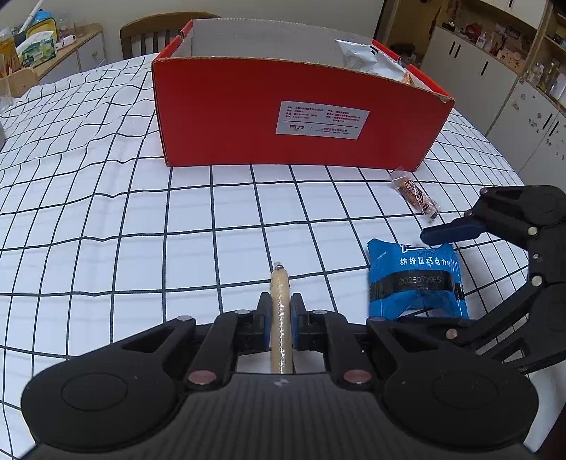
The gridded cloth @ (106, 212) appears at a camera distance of 0.190 m.
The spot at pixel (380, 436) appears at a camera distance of 0.039 m.
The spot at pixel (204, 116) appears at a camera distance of 0.191 m.
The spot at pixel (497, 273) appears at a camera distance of 0.214 m.
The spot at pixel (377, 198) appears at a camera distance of 0.245 m.
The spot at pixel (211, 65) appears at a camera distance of 0.153 m.
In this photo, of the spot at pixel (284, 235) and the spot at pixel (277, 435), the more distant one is the spot at pixel (284, 235).
